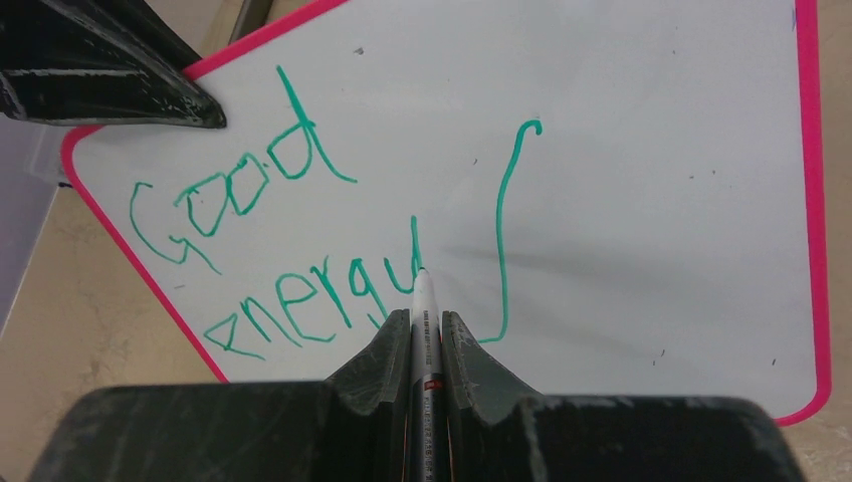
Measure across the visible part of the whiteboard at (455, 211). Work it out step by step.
Physical span ≈ 35.7 cm
Opposite edges: (94, 211), (822, 211)
Apparent span = 822 - 94 = 728 px
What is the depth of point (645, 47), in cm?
16.1
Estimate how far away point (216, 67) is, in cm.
19.4
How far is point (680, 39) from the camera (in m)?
0.158
